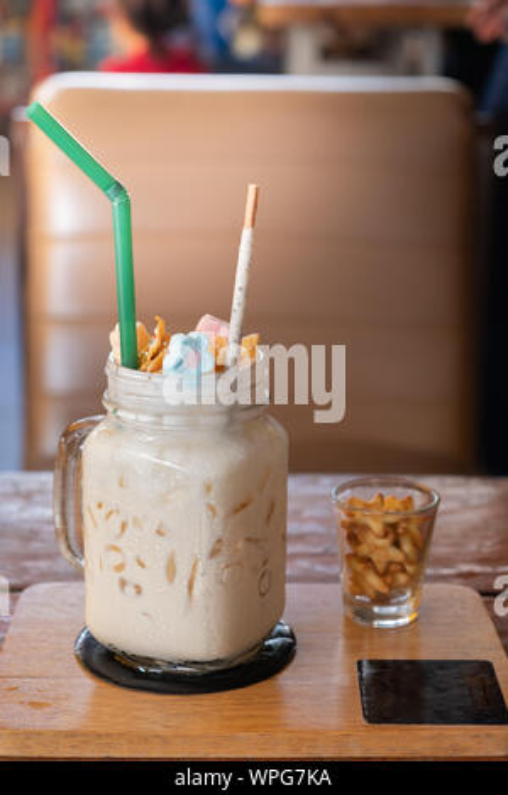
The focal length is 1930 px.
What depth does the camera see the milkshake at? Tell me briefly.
Approximately 30.0 in.

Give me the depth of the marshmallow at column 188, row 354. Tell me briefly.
About 29.5 in.

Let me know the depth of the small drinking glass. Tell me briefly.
The camera is 33.3 in from the small drinking glass.

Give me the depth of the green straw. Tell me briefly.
Looks like 29.8 in.

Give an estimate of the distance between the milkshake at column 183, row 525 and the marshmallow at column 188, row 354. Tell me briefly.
Around 2.7 in, point to point.

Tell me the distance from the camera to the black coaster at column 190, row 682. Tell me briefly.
30.8 in or so.

